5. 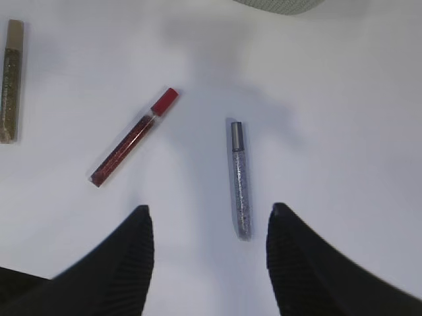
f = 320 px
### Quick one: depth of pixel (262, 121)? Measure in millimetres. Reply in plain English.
Maybe 373 mm.

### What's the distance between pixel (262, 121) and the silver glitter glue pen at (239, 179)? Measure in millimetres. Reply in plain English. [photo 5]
Around 73 mm, point to point.

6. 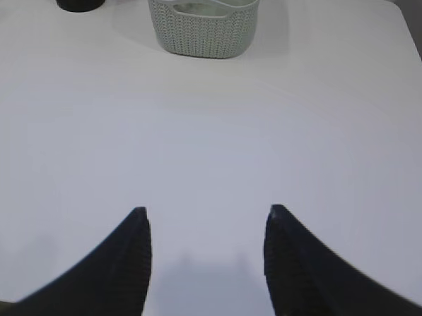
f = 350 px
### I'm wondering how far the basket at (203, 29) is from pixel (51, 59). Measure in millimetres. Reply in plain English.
That's roughly 214 mm.

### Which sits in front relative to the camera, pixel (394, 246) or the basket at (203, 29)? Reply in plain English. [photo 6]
pixel (394, 246)

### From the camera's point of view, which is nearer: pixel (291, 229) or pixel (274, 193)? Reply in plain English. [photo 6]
Pixel (291, 229) is nearer the lens.

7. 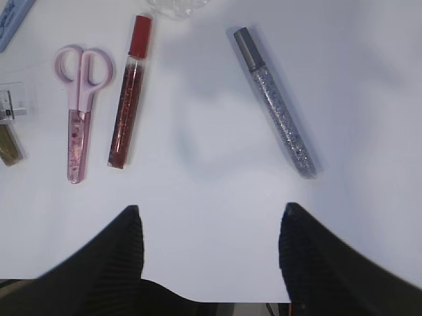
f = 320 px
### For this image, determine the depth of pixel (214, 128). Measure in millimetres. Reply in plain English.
275 mm from the camera.

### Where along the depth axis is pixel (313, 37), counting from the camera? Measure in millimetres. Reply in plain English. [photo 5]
Depth: 388 mm.

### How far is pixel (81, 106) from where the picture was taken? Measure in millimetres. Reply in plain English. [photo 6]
Its depth is about 433 mm.

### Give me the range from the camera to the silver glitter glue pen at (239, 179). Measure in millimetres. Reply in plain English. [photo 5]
Close to 354 mm.

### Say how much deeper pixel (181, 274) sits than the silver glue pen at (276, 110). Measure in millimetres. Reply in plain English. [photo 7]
My estimate is 52 mm.

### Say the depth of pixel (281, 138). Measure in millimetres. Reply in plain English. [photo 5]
I'd estimate 374 mm.

